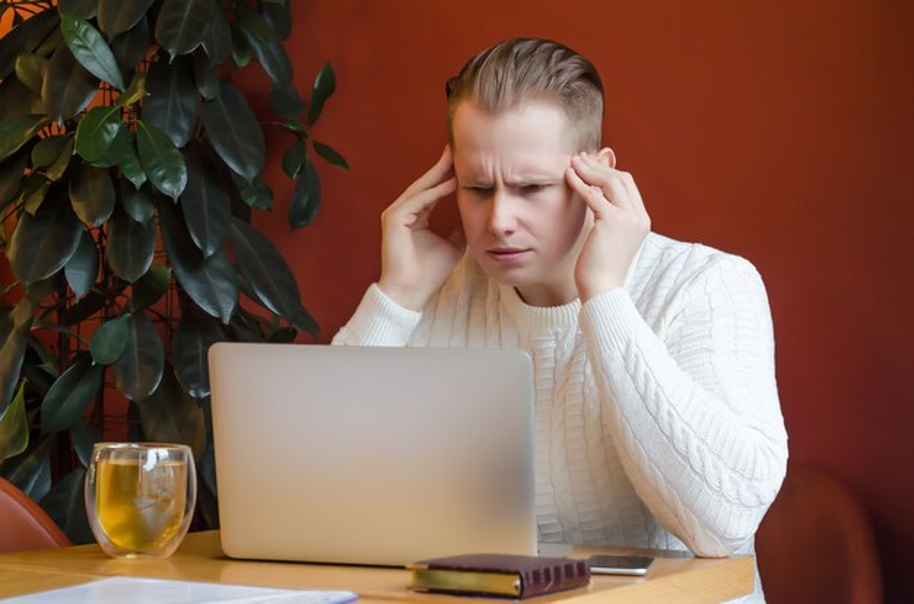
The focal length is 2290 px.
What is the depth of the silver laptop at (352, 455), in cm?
204.4
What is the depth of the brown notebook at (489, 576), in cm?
189.4
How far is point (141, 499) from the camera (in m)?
2.11
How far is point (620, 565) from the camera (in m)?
2.04
